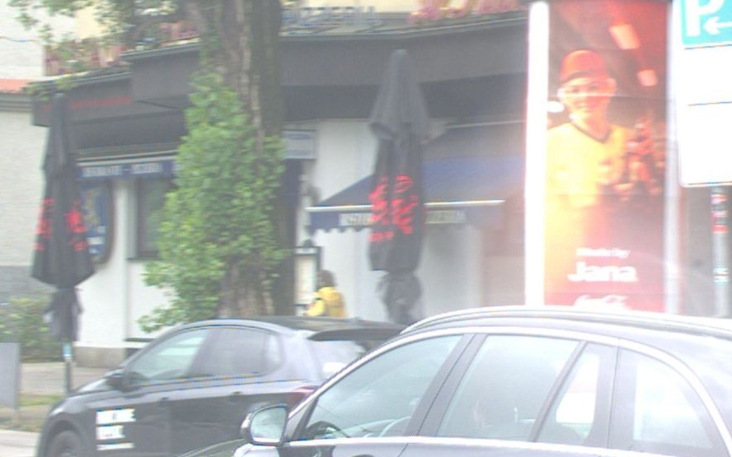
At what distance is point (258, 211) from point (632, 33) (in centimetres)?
605

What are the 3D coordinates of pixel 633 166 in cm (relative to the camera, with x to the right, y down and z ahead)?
(228, -52, 2405)

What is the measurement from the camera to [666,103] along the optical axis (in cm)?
2413

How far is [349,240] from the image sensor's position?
37.5 m

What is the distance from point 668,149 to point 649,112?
356 millimetres

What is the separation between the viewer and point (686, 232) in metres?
24.2

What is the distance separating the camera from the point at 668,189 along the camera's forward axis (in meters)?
24.1

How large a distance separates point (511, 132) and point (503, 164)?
1404mm

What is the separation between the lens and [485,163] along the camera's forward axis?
34.8 metres

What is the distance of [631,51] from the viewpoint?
2414 cm

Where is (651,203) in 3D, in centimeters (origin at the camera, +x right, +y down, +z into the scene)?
(244, -21, 2406)

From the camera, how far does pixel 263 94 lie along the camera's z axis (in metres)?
29.2

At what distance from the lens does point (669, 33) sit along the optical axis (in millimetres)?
24136

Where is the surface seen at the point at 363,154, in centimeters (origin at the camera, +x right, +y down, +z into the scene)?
(-4, -97, 3742)

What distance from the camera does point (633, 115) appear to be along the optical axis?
79.0ft
